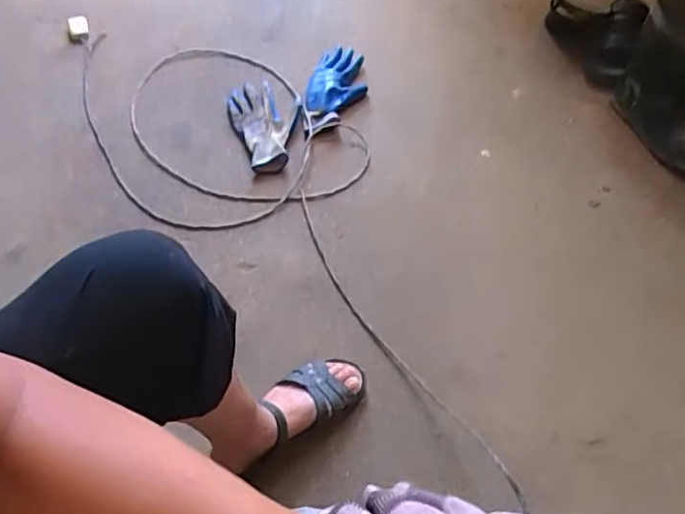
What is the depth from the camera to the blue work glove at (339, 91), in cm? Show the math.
Edge pixels: (304, 114), (364, 57)
True size parallel to the image plane ~ 17.2 cm
Apparent size = sqrt((364 - 304)**2 + (114 - 57)**2) = 83 px
Focal length ~ 580 px
Distance from the camera = focal length * true size / apparent size = 580 * 17.2 / 83 = 120.2 cm
